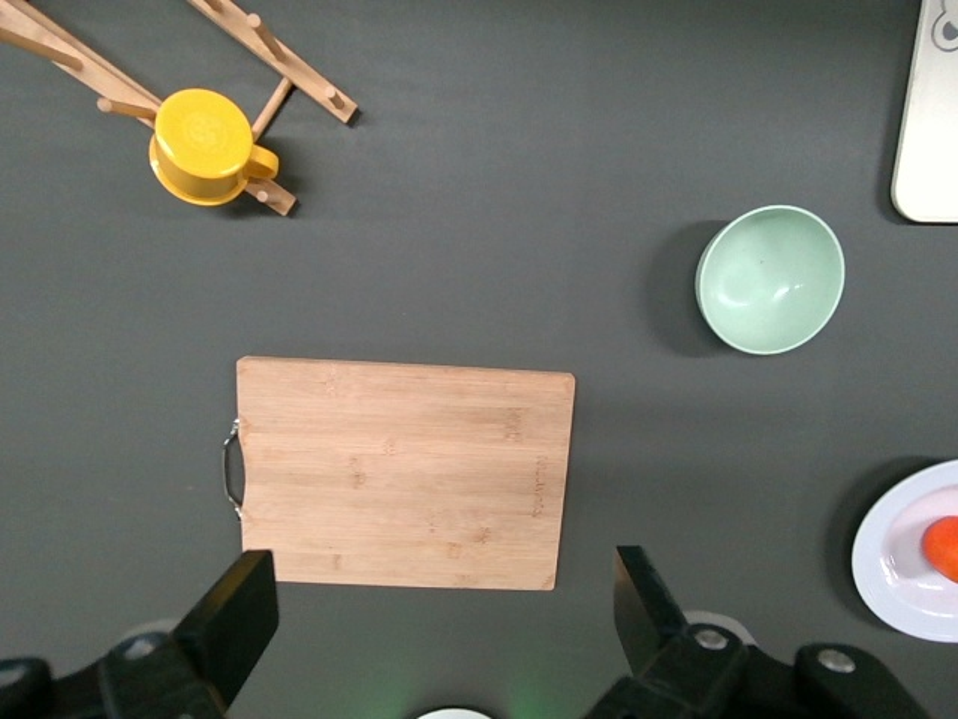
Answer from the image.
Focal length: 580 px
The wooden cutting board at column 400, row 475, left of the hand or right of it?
Left, no doubt.
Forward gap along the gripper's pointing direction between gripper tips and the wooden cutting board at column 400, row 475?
The wooden cutting board at column 400, row 475: 42.3 cm.
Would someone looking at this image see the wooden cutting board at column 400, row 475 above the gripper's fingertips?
Yes.
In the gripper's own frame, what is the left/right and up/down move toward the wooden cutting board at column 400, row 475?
It's 7.6 cm to the left and 8.7 cm down.
